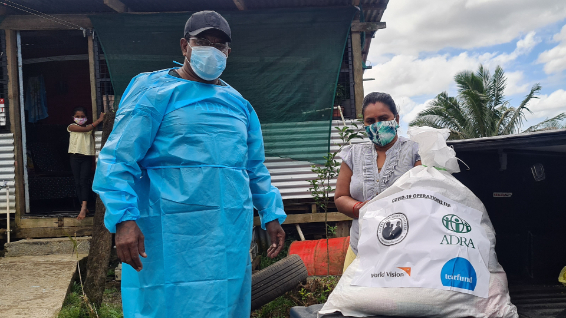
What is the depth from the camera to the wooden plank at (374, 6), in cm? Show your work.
Edge pixels: (360, 4), (387, 3)
Actual size across the line of sight ≈ 42.2 cm
Size in the image = √((387 − 360)² + (4 − 3)²) = 27 px
Focal length ≈ 420 px
Depth = focal length × actual size ÷ size in the image = 420 × 42.2 ÷ 27 = 656.4 cm
